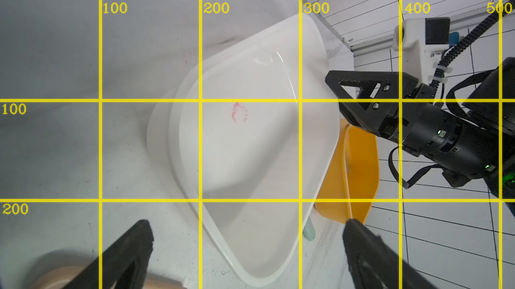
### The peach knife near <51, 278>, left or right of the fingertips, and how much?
Left 101 mm.

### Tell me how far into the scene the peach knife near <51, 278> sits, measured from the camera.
104 mm.

